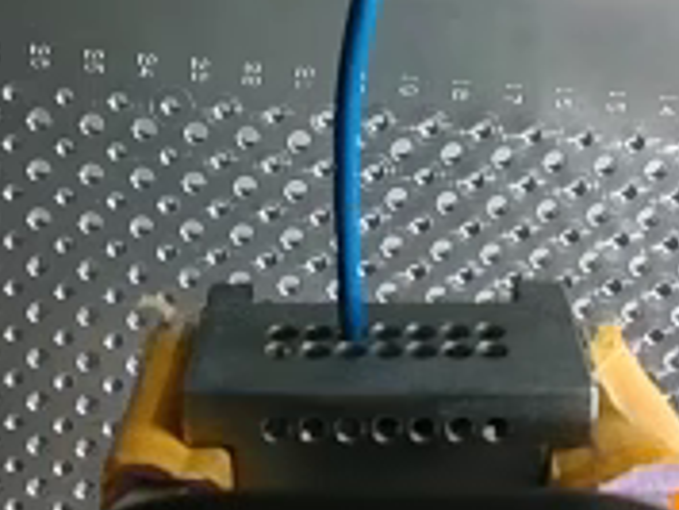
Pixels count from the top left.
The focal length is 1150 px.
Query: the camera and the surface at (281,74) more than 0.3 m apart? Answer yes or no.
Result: Yes.
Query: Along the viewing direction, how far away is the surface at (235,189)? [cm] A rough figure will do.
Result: Its depth is about 45 cm.
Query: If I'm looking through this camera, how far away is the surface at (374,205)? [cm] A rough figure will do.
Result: Somewhere near 45 cm.
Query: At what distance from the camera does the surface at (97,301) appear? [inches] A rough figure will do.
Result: That's 19 in.
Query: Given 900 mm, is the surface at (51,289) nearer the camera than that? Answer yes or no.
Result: Yes.
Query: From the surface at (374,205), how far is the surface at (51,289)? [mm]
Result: Somewhere around 134 mm.
